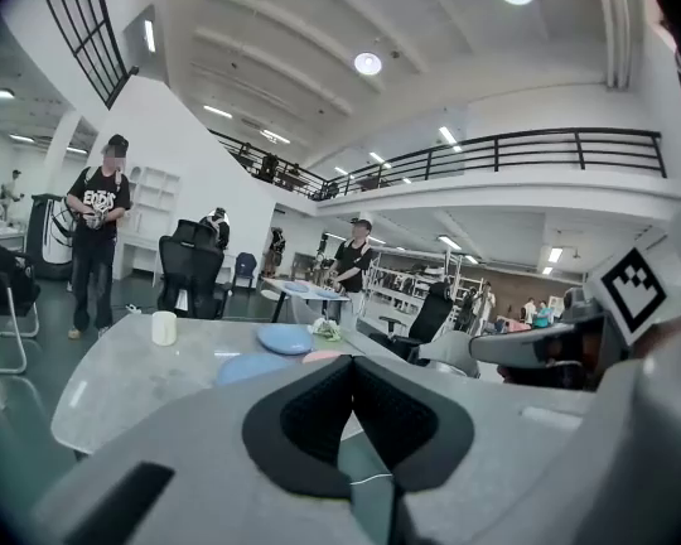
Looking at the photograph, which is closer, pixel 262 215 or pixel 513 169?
pixel 513 169

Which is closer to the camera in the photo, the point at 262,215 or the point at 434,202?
the point at 434,202

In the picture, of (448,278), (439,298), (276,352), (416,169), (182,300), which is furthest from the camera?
(416,169)

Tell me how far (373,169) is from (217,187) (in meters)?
3.632

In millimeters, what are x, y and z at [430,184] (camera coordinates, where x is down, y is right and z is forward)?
(-1459, 1497, 2779)

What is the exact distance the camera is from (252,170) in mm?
4757

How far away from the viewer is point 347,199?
4.726 m

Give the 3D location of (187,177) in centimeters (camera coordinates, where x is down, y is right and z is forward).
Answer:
(-165.8, -276.9, 266.4)

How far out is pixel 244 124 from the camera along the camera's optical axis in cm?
450.4

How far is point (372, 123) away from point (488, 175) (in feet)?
12.458

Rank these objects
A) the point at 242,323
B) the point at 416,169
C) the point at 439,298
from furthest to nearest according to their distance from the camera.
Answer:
the point at 416,169, the point at 439,298, the point at 242,323

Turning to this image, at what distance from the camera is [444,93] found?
2.701m

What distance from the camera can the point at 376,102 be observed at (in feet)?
13.734

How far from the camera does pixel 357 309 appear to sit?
2147 mm

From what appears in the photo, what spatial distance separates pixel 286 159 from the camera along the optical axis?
578.2cm

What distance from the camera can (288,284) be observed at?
194.0cm

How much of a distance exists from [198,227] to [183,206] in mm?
2522

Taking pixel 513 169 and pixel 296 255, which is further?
pixel 296 255

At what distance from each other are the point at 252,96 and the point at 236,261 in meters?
5.054

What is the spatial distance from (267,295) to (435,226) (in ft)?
13.274

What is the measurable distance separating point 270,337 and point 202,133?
412.7 centimetres

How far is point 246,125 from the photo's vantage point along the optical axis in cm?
455.9

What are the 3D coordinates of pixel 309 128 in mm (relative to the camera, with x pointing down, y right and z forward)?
(-5027, -1137, 5592)
